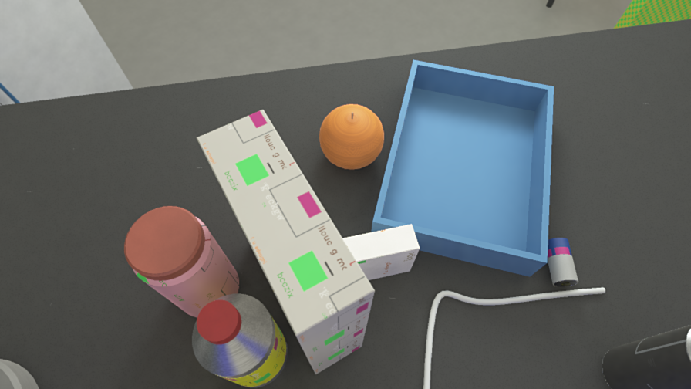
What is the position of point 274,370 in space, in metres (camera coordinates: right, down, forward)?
(-0.068, 0.169, 0.415)

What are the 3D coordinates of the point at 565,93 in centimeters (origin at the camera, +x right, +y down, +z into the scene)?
(32.1, -14.7, 63.0)

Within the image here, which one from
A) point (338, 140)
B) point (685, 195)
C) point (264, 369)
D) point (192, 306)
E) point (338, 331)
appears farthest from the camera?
point (685, 195)

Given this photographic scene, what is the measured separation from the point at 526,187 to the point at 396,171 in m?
0.166

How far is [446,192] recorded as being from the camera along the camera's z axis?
21.56 inches

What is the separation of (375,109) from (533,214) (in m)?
0.252

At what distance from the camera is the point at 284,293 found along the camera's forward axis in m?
0.271

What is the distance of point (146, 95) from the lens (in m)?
0.624

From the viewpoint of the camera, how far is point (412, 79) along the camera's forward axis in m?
0.578

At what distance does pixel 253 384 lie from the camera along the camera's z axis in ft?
1.361

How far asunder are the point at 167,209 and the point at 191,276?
0.062 metres

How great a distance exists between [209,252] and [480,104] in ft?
1.412

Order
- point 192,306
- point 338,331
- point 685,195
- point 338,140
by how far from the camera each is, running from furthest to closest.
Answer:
point 685,195, point 338,140, point 192,306, point 338,331

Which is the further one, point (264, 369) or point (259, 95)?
point (259, 95)

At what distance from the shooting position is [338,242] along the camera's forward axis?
287 millimetres

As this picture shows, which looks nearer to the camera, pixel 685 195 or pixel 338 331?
pixel 338 331

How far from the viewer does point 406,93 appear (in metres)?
0.567

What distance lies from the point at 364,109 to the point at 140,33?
5.978 feet

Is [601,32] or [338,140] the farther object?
[601,32]

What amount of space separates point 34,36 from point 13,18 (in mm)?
70

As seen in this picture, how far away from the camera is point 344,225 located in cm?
52.8

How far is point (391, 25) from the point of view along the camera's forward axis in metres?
1.985

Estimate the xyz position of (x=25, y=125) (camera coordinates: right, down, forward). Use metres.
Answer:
(-0.444, -0.096, 0.598)
